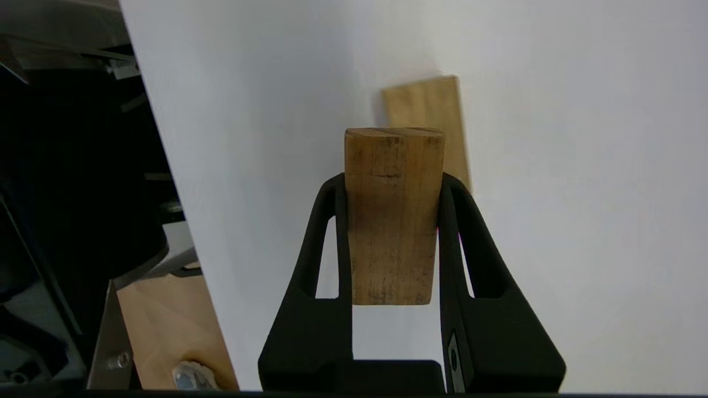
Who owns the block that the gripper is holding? I can't tell who owns it from the photo.
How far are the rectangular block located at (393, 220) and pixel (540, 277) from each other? Roughly 5.0 in.
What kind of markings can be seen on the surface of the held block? It has wood grain with some darker marks.
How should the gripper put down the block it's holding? Lower it slowly onto a clear part of the white surface, and open the jaws only once it is resting steadily.
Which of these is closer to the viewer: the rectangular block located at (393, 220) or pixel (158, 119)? The rectangular block located at (393, 220) sits closer.
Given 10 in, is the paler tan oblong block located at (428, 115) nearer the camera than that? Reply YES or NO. YES
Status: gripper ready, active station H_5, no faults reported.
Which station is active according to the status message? Station H_5.
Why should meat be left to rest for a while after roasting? Resting lets the juices settle, so less liquid runs out when the meat is cut.
